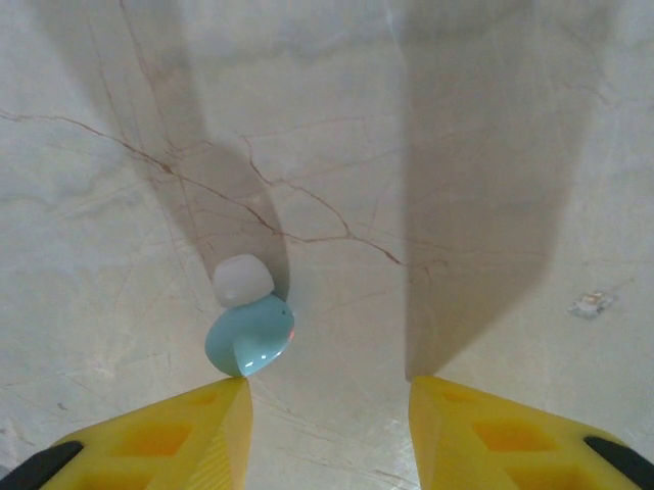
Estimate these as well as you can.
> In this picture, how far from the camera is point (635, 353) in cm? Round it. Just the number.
8
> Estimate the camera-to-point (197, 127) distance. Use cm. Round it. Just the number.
8
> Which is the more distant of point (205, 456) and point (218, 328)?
point (218, 328)
